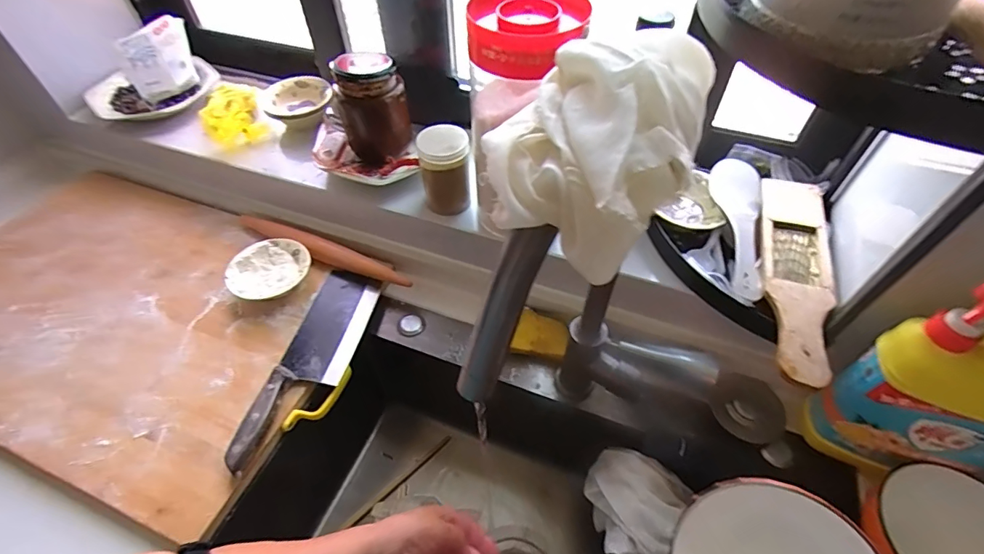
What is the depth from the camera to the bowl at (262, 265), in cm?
65.5
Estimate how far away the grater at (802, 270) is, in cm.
50.4
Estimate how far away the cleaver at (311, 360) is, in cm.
57.1
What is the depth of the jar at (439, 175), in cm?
60.2
